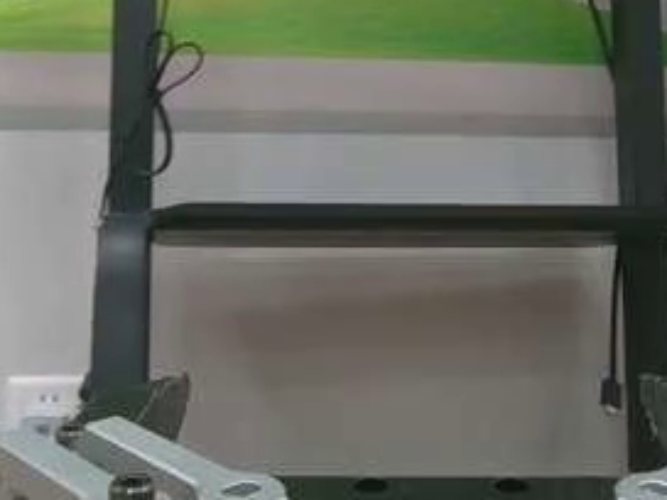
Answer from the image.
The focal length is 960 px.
[request] Tell me how far into the scene the spot at pixel <383, 1> sits, measured from the camera.
A) 105.3 centimetres
B) 52.3 centimetres
C) 211.8 centimetres
[reply] A) 105.3 centimetres
[request] What's the range from the camera to the spot at pixel <320, 319>?
A) 103.2 centimetres
B) 73.3 centimetres
[reply] A) 103.2 centimetres
[request] Hey, which is nearer the camera, the spot at pixel <354, 216> or the spot at pixel <525, 371>?
A) the spot at pixel <354, 216>
B) the spot at pixel <525, 371>
[reply] A) the spot at pixel <354, 216>
